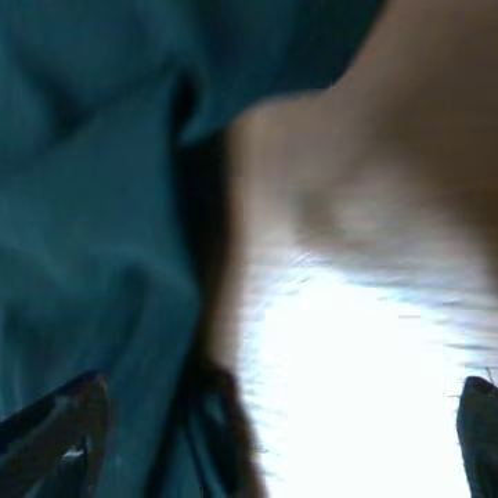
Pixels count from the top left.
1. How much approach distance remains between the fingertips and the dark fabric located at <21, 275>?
7.9 cm
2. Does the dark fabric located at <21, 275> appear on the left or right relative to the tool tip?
left
